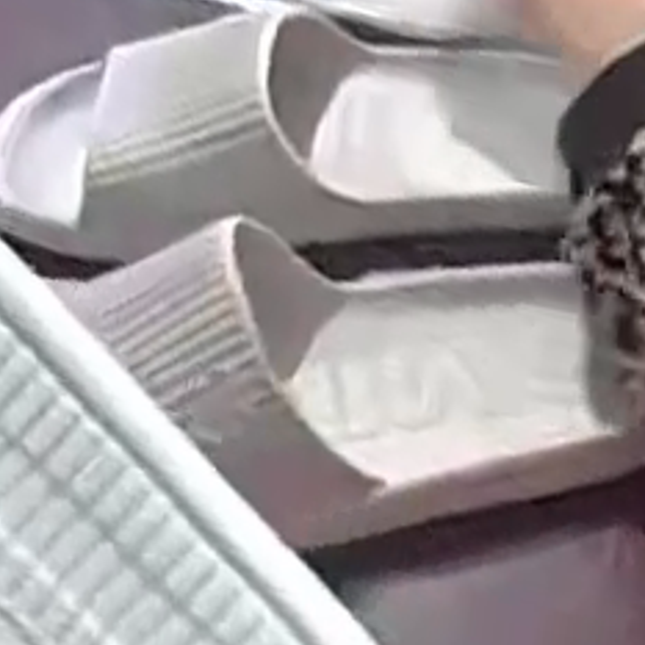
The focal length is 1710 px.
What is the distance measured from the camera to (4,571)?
321 millimetres

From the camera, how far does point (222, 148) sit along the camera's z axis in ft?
2.172

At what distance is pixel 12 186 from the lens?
2.335ft

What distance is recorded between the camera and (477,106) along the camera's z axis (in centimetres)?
72.6

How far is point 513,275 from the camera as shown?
65.7 centimetres

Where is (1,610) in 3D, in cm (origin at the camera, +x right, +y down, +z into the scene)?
(-6.0, 5.4, 31.8)

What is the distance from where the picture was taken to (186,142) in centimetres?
66.8

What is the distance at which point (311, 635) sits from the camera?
311 millimetres

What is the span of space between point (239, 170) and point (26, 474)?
355 millimetres

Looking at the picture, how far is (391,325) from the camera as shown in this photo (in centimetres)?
64.1

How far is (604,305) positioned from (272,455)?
0.127 m

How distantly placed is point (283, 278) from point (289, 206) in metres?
0.059

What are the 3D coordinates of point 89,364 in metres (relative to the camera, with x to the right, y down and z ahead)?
(-0.045, 0.008, 0.329)

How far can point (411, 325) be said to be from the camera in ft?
2.105

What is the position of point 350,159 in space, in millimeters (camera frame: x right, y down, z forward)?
(11, -67, 705)

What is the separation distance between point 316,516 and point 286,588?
0.917 ft

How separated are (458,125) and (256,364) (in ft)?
0.636

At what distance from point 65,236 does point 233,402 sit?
0.525 feet
